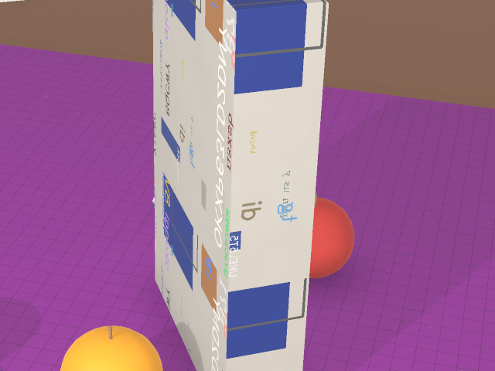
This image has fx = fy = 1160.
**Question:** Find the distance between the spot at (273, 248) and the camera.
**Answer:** Approx. 74.8 cm

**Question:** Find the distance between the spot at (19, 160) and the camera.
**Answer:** Approx. 114.5 cm

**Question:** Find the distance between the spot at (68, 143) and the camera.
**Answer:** Approx. 118.0 cm

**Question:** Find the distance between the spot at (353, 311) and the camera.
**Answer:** Approx. 94.3 cm

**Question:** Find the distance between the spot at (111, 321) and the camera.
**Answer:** Approx. 92.0 cm

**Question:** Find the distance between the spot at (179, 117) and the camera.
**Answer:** Approx. 81.8 cm

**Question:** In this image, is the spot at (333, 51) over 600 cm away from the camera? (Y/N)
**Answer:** N

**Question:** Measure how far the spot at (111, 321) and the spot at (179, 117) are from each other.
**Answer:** Approx. 19.7 cm

